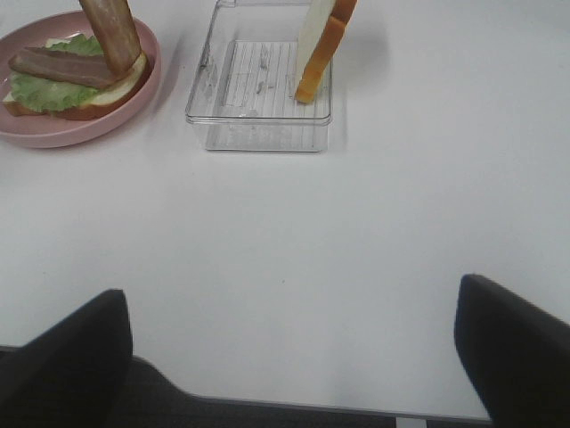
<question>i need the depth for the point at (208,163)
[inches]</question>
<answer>16.5</answer>
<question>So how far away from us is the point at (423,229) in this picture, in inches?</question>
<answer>14.3</answer>
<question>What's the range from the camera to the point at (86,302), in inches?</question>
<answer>13.6</answer>
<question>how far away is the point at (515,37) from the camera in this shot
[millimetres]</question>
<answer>492</answer>
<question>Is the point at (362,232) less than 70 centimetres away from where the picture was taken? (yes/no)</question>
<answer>yes</answer>
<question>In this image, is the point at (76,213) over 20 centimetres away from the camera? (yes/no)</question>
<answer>yes</answer>
